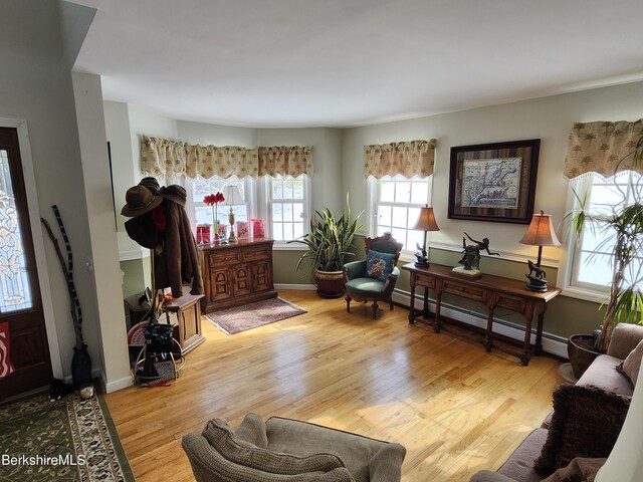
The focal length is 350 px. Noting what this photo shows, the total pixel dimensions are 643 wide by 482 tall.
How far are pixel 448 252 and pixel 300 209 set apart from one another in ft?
7.39

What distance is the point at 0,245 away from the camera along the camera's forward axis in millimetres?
2506

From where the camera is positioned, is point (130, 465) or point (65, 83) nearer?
point (130, 465)

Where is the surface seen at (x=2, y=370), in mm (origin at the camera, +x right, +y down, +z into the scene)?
(-2339, 947, 2539)

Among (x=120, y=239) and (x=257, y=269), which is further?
(x=257, y=269)

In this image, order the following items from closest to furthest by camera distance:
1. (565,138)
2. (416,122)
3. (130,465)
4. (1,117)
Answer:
(130,465)
(1,117)
(565,138)
(416,122)

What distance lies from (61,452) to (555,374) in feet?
12.2

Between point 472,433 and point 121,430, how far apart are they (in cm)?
233

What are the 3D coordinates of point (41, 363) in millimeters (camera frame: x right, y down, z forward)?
(-2210, 964, 2734)

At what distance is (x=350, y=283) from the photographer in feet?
14.1

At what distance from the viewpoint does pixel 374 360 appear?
3.22m

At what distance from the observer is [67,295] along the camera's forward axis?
2.79 m

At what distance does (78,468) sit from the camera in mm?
2012

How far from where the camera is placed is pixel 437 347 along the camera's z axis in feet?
11.4

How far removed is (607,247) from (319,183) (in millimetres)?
3398

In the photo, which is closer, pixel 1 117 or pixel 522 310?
pixel 1 117

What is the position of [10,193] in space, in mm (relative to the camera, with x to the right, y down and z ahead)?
(-2254, -346, 2510)

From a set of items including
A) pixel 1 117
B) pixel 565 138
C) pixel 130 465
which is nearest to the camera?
pixel 130 465

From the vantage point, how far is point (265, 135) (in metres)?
5.02

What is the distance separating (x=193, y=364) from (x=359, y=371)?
4.95 ft

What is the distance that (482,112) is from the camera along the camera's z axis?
3.61 m

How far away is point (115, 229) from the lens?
2.62 metres

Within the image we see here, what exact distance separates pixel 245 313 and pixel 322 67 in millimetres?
3032
